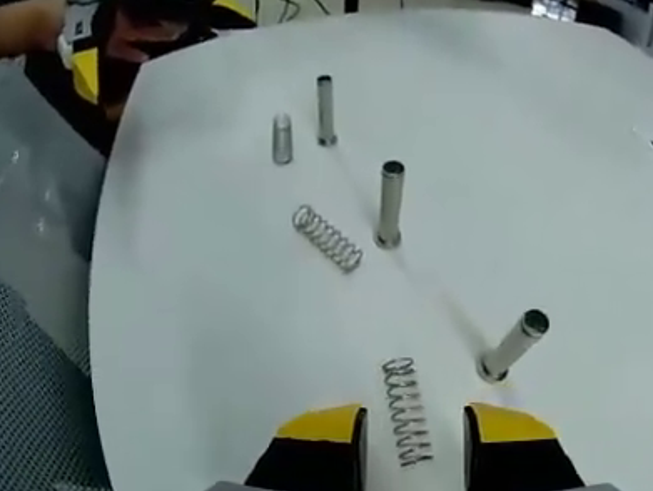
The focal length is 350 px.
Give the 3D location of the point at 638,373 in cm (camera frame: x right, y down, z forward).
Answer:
(17.6, 7.6, 13.5)

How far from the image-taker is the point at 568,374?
5.74 inches

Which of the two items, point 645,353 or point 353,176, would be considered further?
point 353,176

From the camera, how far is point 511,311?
0.174 meters

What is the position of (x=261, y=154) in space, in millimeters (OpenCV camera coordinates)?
(-55, -73, 279)

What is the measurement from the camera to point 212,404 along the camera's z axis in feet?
0.523

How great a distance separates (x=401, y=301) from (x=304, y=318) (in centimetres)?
5.3

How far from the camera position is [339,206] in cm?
23.5

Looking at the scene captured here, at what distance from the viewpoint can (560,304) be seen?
6.79 inches

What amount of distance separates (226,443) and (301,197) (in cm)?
16.2

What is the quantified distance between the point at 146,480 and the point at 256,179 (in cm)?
21.2

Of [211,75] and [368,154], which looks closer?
[368,154]

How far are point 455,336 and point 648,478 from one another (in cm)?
14.5

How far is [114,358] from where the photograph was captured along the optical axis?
0.179 m

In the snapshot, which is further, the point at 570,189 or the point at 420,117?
the point at 420,117

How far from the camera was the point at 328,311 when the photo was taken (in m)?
0.187

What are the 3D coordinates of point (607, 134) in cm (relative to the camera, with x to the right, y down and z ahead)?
(30.2, -13.1, 28.8)

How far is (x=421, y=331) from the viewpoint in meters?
0.174

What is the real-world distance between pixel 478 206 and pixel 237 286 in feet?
0.542

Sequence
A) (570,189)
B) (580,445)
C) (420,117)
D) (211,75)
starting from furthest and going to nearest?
(211,75) > (420,117) > (570,189) > (580,445)

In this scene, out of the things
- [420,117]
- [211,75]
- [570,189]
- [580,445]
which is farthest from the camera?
[211,75]

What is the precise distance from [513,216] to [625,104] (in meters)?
0.368

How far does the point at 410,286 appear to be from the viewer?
7.56 inches
